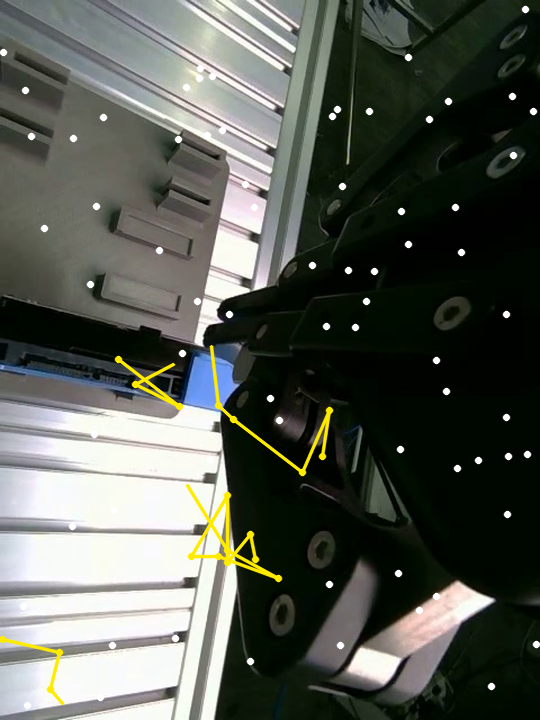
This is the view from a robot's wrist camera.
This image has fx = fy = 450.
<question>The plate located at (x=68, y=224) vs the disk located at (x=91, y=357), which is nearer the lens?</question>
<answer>the disk</answer>
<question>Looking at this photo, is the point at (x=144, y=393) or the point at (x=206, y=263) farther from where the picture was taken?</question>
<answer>the point at (x=206, y=263)</answer>
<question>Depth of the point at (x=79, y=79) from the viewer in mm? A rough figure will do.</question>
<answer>298 mm</answer>
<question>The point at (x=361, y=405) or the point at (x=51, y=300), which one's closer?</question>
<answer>the point at (x=361, y=405)</answer>
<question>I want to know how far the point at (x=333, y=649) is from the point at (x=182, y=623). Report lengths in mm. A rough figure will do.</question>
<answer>314 mm</answer>
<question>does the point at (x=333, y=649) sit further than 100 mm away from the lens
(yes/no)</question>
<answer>no</answer>
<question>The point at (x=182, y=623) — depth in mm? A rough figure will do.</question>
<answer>334 mm</answer>
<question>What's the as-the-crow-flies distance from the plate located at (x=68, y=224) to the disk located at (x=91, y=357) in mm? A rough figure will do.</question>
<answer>172 mm</answer>
